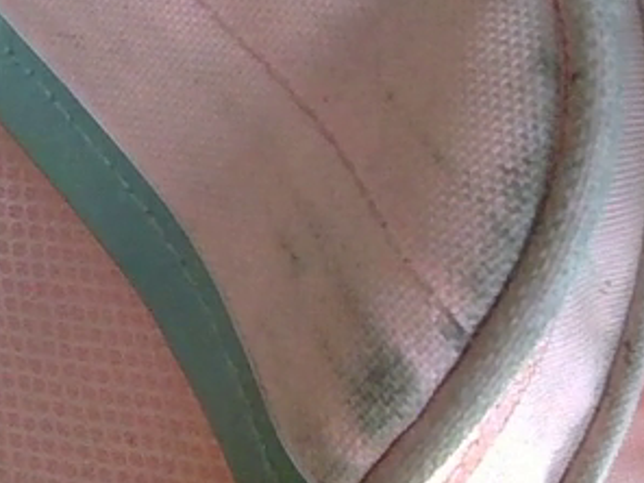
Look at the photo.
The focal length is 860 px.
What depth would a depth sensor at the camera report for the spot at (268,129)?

~108 mm.

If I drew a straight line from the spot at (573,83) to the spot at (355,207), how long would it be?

~29 mm.

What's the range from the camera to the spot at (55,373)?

~105 mm.

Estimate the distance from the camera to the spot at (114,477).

~101 mm.

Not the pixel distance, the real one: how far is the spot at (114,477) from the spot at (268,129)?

~46 mm.

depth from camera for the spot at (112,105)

~107 mm.

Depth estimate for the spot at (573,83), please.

~100 mm.

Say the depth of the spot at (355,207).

~101 mm.

